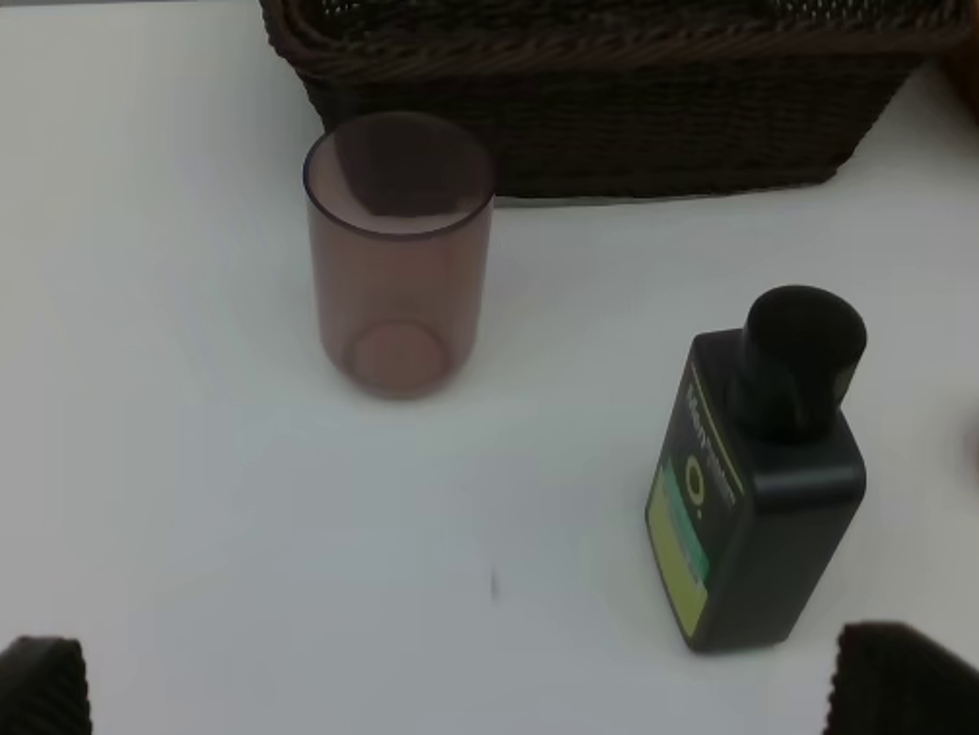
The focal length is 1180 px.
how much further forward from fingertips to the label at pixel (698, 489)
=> 0.227 meters
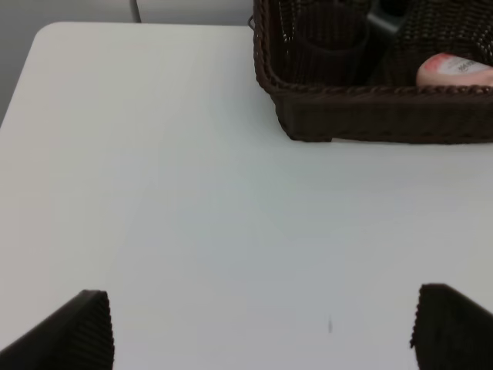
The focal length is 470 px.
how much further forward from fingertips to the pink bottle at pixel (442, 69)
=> 0.390 meters
